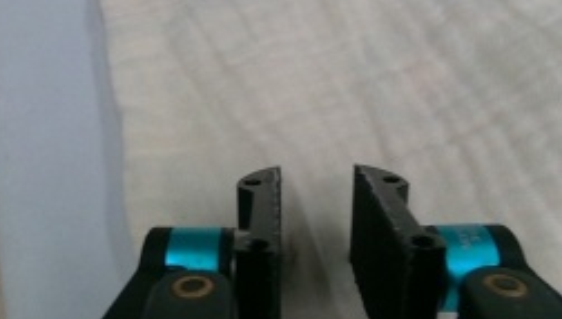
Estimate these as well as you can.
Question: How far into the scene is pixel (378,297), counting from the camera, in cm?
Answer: 8.0 centimeters

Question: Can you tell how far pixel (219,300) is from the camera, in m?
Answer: 0.064 meters

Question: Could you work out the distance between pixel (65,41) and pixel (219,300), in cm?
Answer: 10.8 centimeters

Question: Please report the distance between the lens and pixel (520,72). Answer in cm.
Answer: 12.8 centimeters

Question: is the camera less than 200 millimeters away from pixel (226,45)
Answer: yes

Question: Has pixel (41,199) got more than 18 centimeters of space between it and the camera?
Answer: no

